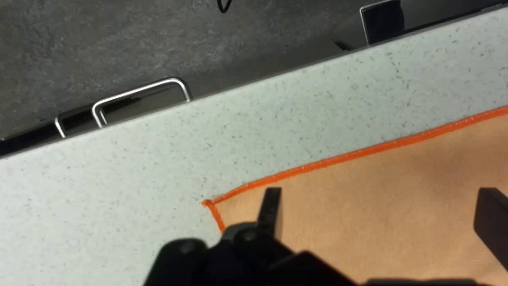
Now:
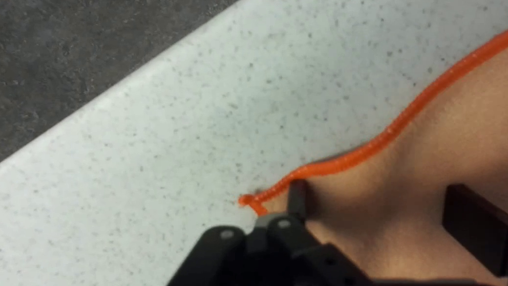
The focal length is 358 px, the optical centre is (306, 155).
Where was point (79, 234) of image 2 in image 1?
[90, 195]
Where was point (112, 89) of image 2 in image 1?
[138, 115]
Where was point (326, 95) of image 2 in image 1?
[263, 147]
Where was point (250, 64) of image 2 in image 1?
[224, 122]
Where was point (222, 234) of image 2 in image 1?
on the gripper
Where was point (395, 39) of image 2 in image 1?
[304, 128]
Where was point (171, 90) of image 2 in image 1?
[174, 124]
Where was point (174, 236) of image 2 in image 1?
[153, 208]
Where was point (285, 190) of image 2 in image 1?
[229, 194]
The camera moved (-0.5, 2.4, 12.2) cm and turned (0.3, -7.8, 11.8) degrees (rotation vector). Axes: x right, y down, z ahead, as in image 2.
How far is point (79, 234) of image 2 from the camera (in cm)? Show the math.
Same point in image 1: (90, 195)
Lens distortion: small
Corrected for the turn = (90, 195) rotated by (-0.3, 7.8, -11.8) degrees = (163, 230)
Parallax in x = 163 - 79 = 84 px
Pixels from centre = 163 - 306 = -143 px
Depth = (focal length * move right - pixels from centre * move ahead) / parallax = (358 * (-0.5) - (-143) * 12.2) / 84 = (-179 - (-1744.6)) / 84 = 1565.6 / 84 = 18.6 cm
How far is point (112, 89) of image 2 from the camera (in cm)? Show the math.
Same point in image 1: (138, 115)
Lens distortion: small
Corrected for the turn = (138, 115) rotated by (-0.3, 7.8, -11.8) degrees = (190, 147)
Parallax in x = 190 - 112 = 78 px
Pixels from centre = 190 - 306 = -116 px
Depth = (focal length * move right - pixels from centre * move ahead) / parallax = (358 * (-0.5) - (-116) * 12.2) / 78 = (-179 - (-1415.2)) / 78 = 1236.2 / 78 = 15.8 cm
